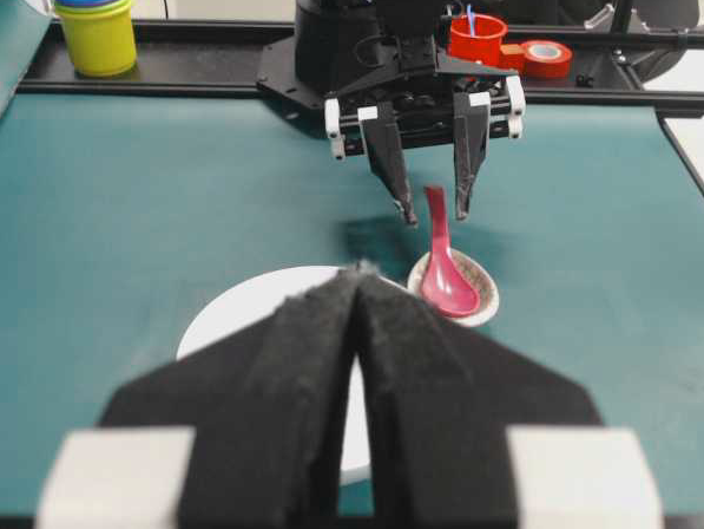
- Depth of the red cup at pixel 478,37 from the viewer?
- 0.771 m
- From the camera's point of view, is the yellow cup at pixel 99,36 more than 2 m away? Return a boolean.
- false
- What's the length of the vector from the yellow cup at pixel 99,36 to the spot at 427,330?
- 0.746 m
